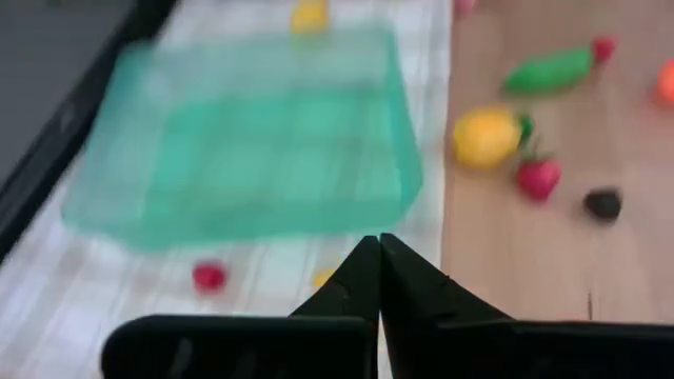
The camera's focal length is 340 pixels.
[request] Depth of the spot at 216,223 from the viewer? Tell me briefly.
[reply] The distance between the lens and the spot at 216,223 is 266 mm.
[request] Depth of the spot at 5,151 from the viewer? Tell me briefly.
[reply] The distance between the lens and the spot at 5,151 is 334 mm.
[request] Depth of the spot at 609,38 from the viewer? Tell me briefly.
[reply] The distance between the lens and the spot at 609,38 is 368 mm.
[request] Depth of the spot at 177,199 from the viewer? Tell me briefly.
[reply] The distance between the lens and the spot at 177,199 is 299 mm.
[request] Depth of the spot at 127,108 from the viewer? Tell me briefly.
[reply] The distance between the lens and the spot at 127,108 is 320 mm.
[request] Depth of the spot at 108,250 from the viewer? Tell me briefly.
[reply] The distance between the lens and the spot at 108,250 is 283 mm.
